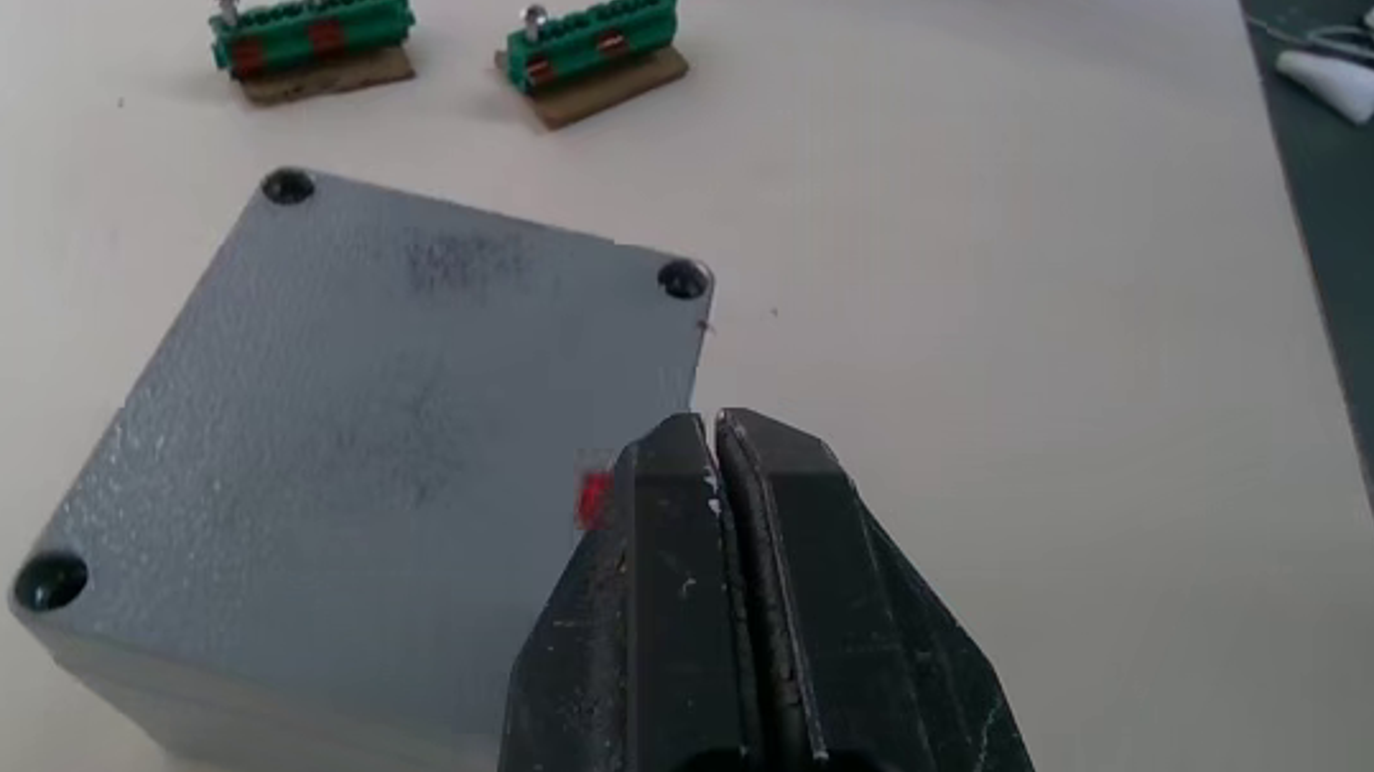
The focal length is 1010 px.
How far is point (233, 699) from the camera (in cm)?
10.7
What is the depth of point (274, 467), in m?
0.115
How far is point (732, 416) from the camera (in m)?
0.096
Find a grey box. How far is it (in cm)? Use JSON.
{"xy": [299, 559], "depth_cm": 10.9}
